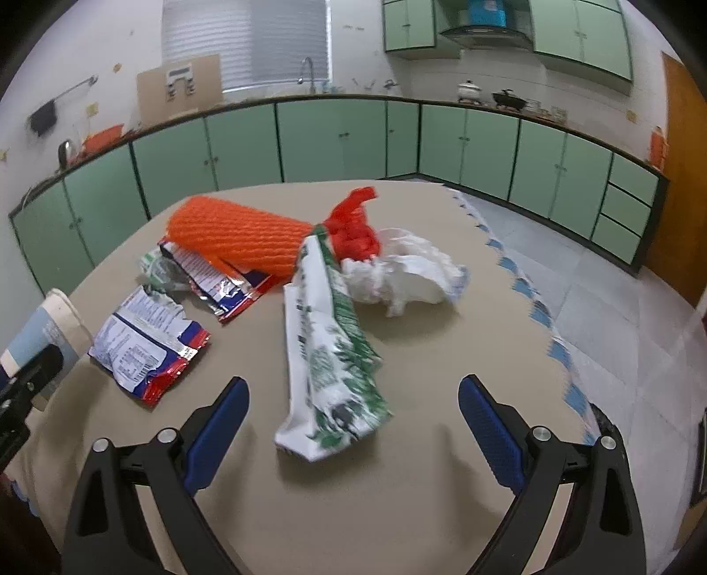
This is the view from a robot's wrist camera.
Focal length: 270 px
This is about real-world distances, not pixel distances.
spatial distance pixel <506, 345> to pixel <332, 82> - 102in
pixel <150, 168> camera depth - 40in
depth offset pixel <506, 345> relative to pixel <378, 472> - 2in
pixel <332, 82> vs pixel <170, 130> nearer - pixel <170, 130>
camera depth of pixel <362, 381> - 4in
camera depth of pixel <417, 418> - 5in
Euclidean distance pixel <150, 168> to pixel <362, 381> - 63in
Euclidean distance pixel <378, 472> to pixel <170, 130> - 64in
